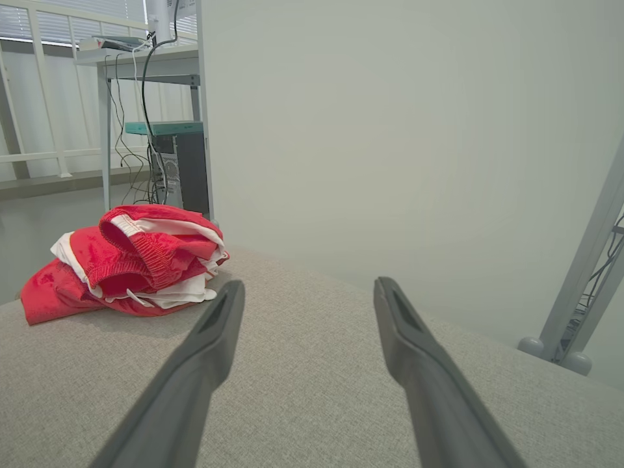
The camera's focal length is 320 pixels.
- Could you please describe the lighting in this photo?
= Soft and fairly even
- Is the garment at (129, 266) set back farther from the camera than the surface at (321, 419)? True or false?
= True.
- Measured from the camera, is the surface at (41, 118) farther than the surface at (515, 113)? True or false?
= True.
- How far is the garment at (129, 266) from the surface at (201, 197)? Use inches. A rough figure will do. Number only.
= 57
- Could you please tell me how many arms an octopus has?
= An octopus has eight arms.
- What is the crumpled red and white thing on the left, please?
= A bunched-up piece of clothing
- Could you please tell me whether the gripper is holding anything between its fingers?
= No, there is nothing between the gripper's fingers.
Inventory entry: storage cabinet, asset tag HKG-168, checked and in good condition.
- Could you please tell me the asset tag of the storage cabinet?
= HKG-168
